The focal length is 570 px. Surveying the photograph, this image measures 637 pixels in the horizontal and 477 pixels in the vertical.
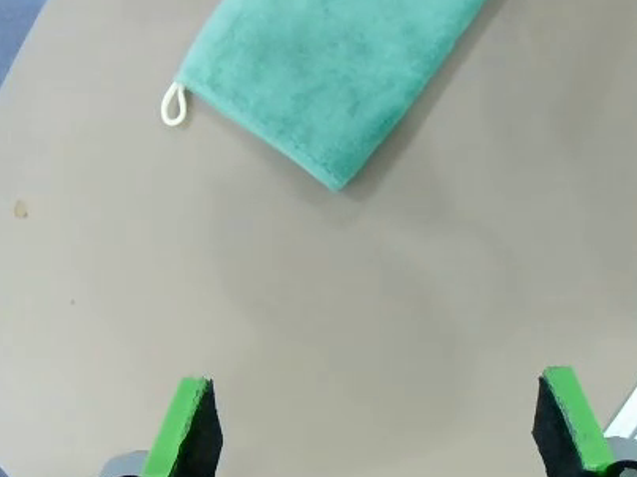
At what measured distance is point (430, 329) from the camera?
382 millimetres

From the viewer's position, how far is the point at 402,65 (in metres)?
0.385

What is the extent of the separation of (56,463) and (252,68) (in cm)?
40.3

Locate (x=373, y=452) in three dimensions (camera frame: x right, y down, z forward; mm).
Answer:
(38, 155, 394)

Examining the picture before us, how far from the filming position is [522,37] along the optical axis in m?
0.361

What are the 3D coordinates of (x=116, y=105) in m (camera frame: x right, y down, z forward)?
(-0.172, -0.111, 0.455)

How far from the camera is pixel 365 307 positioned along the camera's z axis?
395 millimetres

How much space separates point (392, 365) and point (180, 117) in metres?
0.247

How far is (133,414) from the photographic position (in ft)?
1.488

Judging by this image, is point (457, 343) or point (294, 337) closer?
point (457, 343)

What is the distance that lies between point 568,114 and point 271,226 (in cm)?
22.3

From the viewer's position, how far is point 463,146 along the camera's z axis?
0.374 metres

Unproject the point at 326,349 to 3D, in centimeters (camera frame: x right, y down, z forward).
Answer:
(0.5, 7.9, 40.4)

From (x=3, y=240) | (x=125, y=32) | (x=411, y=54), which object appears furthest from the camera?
(x=3, y=240)

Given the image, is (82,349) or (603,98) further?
(82,349)

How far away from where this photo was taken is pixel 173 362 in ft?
1.446

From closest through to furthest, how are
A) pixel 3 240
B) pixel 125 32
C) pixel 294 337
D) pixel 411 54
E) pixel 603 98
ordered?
pixel 603 98
pixel 411 54
pixel 294 337
pixel 125 32
pixel 3 240

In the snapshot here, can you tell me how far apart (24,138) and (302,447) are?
0.371 metres

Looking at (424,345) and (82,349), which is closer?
(424,345)

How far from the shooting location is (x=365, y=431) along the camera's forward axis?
396 millimetres

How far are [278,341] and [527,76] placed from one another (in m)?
0.257

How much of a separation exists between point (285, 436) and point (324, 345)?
80 millimetres

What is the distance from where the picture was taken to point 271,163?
41.4 centimetres
